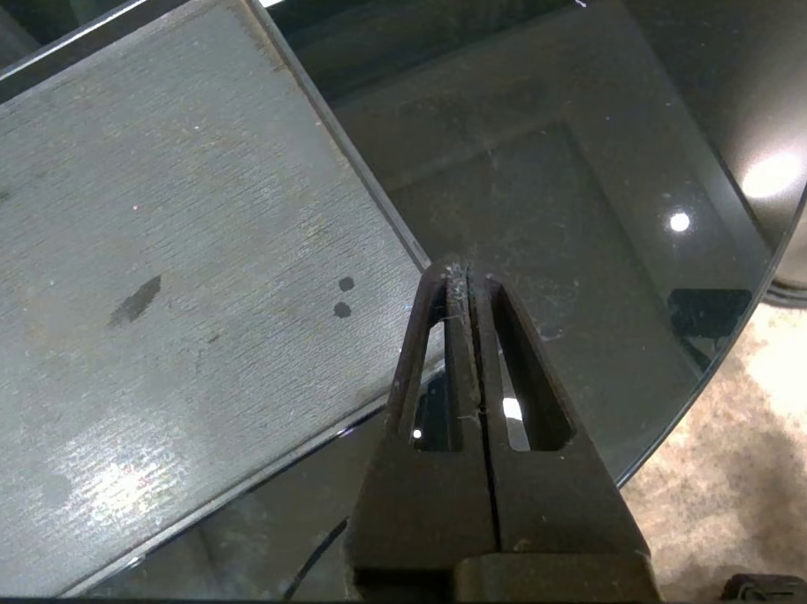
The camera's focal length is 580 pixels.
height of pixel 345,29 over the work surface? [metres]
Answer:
roughly 0.000 m
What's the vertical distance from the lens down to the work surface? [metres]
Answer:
roughly 0.270 m
